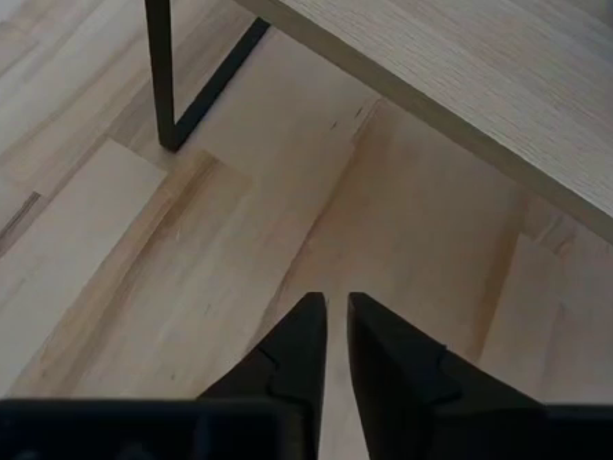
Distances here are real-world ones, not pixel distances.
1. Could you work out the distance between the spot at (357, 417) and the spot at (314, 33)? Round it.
8 inches.
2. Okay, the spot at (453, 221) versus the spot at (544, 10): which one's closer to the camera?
The spot at (544, 10).
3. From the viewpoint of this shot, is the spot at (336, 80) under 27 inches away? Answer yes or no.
Yes.
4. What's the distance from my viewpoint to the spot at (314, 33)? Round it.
6 inches.
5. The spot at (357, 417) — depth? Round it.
10 inches.
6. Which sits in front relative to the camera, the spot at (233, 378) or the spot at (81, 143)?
The spot at (233, 378).
